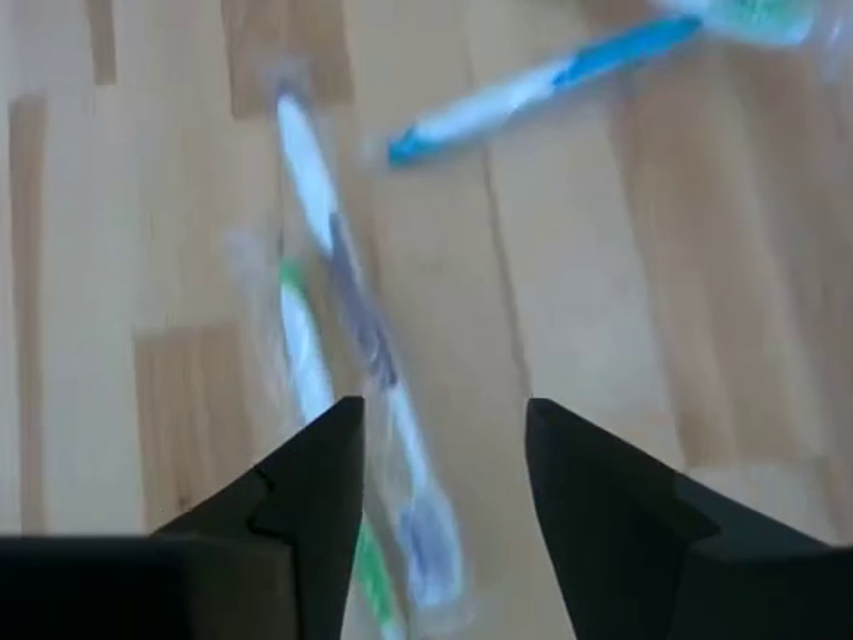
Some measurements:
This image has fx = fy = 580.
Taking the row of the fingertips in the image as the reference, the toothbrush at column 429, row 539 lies below it.
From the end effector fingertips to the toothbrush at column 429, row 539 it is 89 mm.
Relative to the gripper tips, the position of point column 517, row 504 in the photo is lower.
